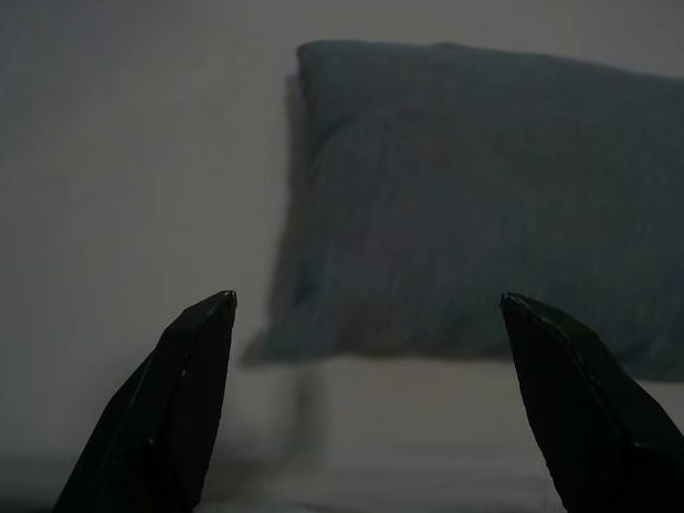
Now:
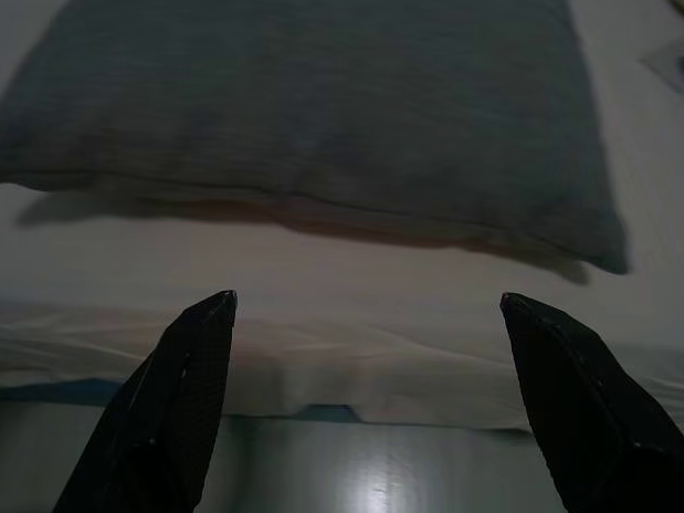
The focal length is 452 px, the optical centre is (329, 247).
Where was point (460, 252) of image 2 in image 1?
out of view
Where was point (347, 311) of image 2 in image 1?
hidden
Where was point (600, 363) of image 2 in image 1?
on the gripper
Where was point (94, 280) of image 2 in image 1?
[360, 442]
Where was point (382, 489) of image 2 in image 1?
out of view
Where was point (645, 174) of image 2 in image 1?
out of view
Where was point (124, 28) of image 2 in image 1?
[469, 185]
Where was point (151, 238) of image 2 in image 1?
[414, 387]
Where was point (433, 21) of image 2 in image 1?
out of view
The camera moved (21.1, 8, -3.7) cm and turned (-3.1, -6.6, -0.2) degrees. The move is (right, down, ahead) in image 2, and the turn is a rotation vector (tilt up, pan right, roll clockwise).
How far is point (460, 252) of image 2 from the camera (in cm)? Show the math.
In image 1: out of view, so can't triangulate
Depth by eye ~ 29.9 cm
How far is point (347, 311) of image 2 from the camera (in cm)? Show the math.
In image 1: hidden, so can't triangulate
Depth by eye ~ 29.0 cm
